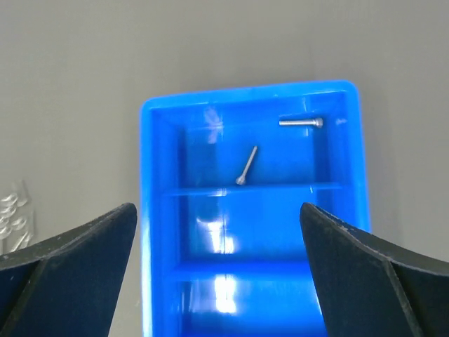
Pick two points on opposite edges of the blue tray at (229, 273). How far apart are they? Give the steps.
Actual size ≈ 19.8 cm
Edge pixels: (141, 211), (367, 207)
Apparent size = √((367 - 141)² + (211 - 207)²) = 226 px
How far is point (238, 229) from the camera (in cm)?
31.9
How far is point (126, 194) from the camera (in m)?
0.347
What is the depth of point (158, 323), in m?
0.256
